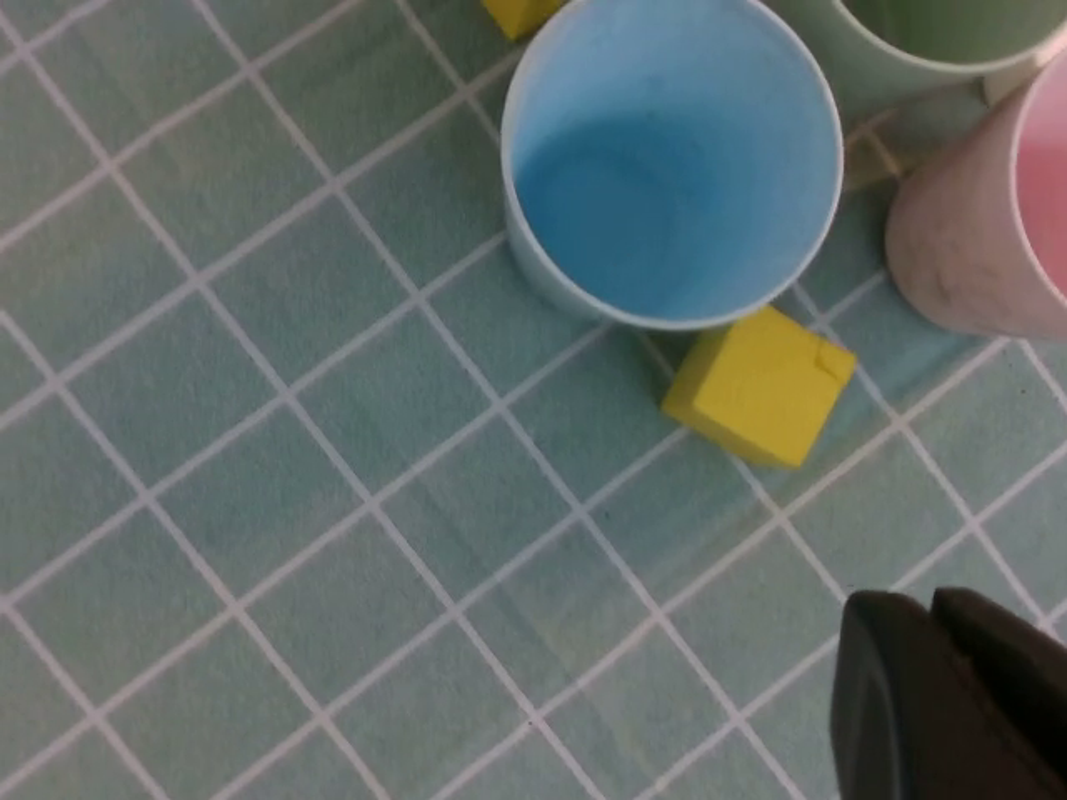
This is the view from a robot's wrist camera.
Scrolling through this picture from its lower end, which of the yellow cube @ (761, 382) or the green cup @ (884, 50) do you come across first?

the yellow cube

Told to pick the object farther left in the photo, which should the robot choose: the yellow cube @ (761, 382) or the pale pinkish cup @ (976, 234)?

the yellow cube

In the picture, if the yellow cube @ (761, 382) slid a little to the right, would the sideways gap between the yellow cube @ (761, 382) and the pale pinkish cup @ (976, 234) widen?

no

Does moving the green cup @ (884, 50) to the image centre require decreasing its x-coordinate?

yes

